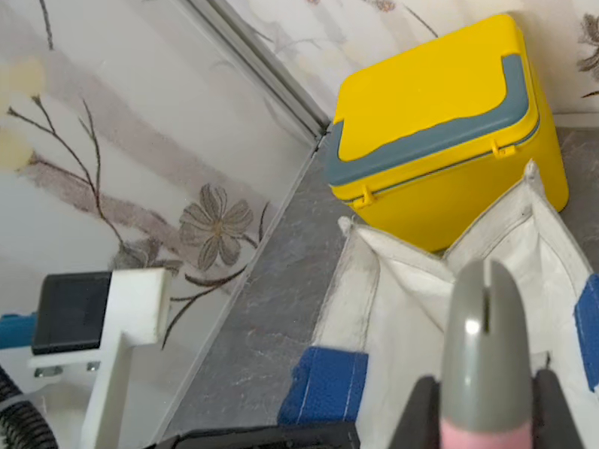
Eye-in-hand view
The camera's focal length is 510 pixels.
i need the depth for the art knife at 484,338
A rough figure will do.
0.08 metres
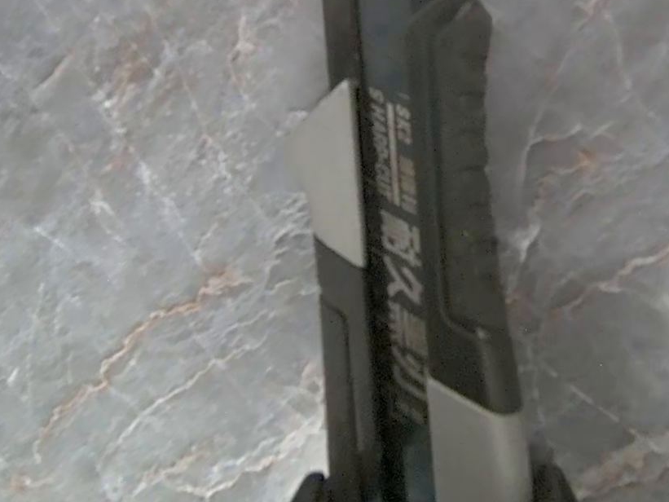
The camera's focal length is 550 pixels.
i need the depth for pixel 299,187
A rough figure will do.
0.10 metres
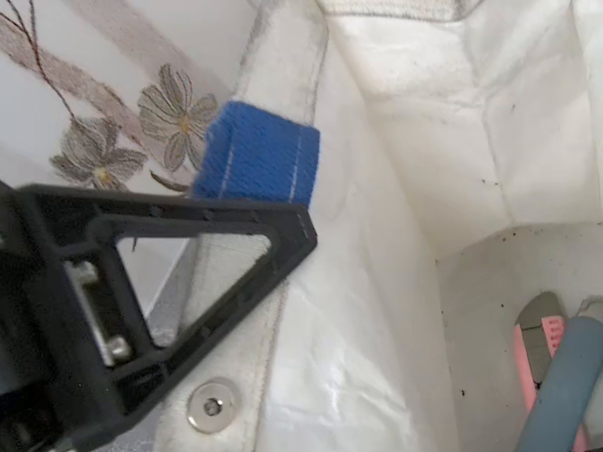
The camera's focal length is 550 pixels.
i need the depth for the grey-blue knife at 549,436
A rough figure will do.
0.26 metres
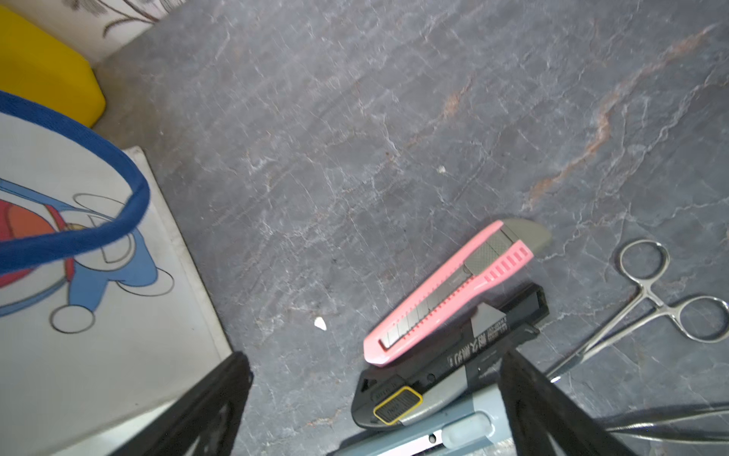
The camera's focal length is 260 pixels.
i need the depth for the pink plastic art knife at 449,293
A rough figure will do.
0.20 metres
